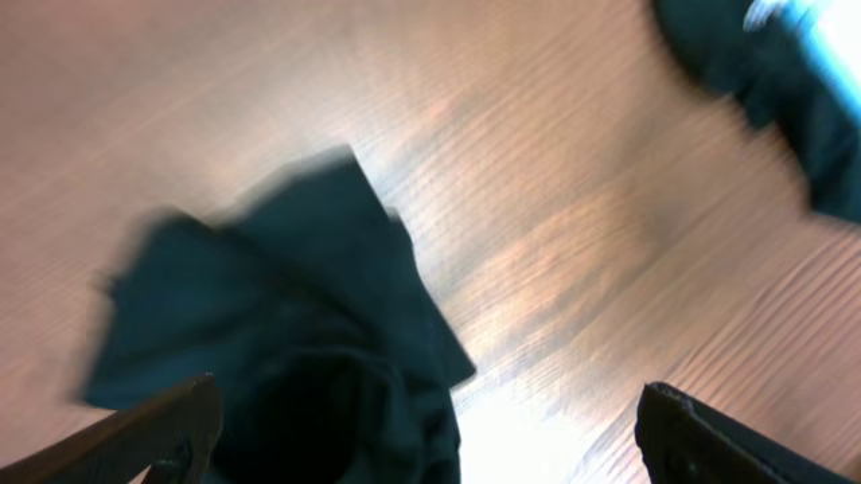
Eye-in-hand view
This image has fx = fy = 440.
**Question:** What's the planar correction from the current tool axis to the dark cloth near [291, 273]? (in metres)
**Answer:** Left: 0.095 meters / down: 0.076 meters

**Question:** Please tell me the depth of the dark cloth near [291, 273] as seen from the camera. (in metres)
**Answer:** 0.295 meters

